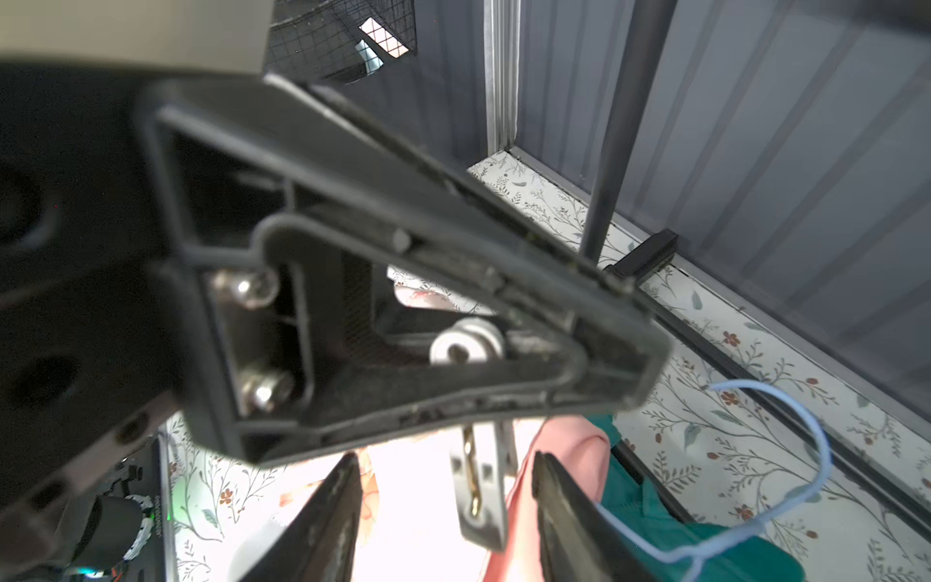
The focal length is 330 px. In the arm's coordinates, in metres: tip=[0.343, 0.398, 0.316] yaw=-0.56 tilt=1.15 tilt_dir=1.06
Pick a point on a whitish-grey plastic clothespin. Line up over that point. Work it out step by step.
Whitish-grey plastic clothespin: at (480, 494)
Spot straight below the gripper: (453, 472)
Gap right in the picture: about 0.008 m
Gap up in the picture: about -0.008 m
Picture right, in the arm's axes = (cos(yaw), sin(yaw)) = (cos(-0.56), sin(-0.56)) = (0.847, -0.531)
Picture up, in the arm's axes = (-sin(yaw), cos(yaw)) = (0.531, 0.847)
Move = gap right * picture right + gap up * picture up = 0.008 * (0.847, -0.531) + (-0.008) * (0.531, 0.847) = (0.003, -0.011) m
New position = tip + move = (0.343, 0.398) + (0.003, -0.011) = (0.346, 0.387) m
Length of the move = sqrt(0.003^2 + (-0.011)^2) = 0.011 m
Lined up already (within 0.02 m)? 0.011 < 0.02, so yes
